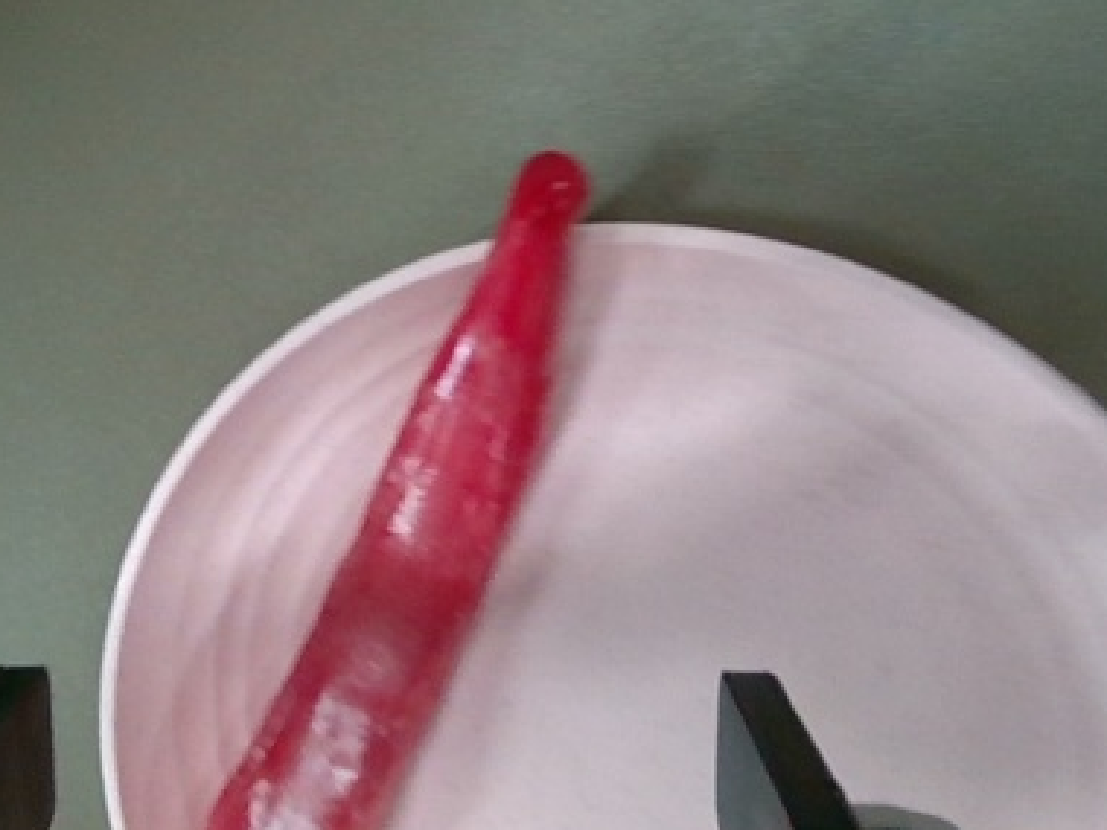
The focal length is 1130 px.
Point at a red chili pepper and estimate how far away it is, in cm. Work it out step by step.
Position in the image: (409, 534)
Endpoints: (356, 530), (485, 592)
Apparent size = sqrt((485 - 356)^2 + (592 - 530)^2) = 143 px
True size ≈ 2.5 cm
Distance from the camera = focal length * true size / apparent size = 1130 * 2.5 / 143 = 19.8 cm
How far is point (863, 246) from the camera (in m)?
0.19
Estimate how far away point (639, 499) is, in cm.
19.7
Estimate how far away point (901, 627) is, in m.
0.19
